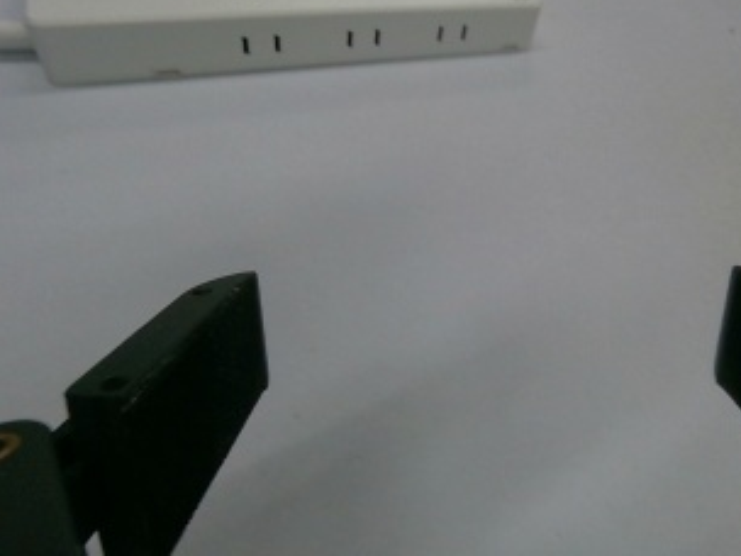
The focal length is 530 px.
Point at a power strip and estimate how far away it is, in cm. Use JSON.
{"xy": [123, 25], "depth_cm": 19.0}
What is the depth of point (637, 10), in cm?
33.4
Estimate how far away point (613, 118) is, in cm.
25.3
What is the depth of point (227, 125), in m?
0.202
